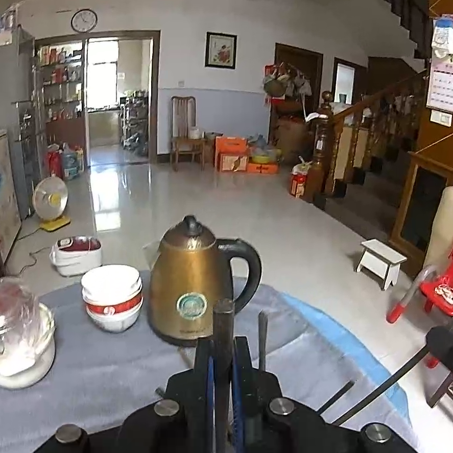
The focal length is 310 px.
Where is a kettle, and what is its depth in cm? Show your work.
Position in the image: (197, 283)
Endpoints: (170, 343), (221, 238)
Apparent span = √((221 - 170)² + (343 - 238)²) = 117 px
Real span ≈ 21.8 cm
Distance = focal length · real span / apparent span = 310 · 21.8 / 117 = 57.8 cm
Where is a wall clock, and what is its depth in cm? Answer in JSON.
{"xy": [85, 20], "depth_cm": 299.4}
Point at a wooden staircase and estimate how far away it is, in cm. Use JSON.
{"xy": [386, 130], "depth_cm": 298.5}
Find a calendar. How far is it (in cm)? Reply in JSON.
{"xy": [451, 71], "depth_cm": 129.8}
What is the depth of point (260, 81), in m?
4.267
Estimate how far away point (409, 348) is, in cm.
139.9
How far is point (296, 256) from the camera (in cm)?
222.1
